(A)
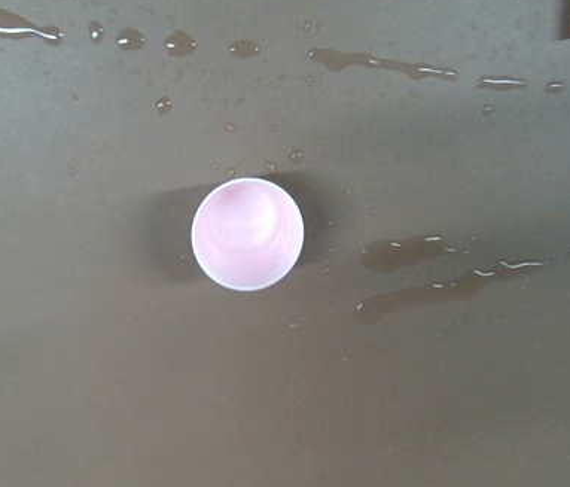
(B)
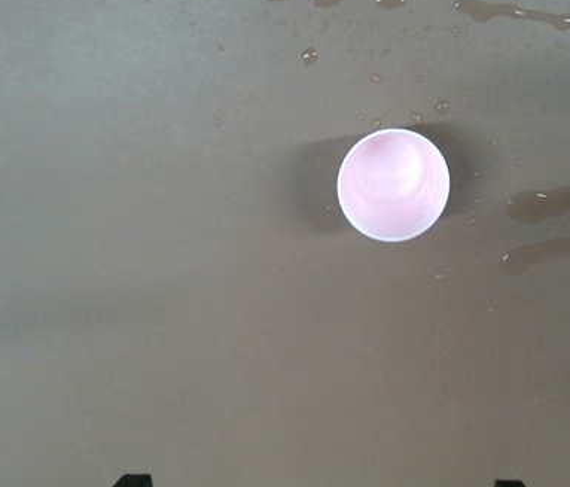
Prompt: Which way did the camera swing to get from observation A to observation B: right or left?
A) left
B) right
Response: A

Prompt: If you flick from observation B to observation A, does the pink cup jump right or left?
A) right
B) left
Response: B

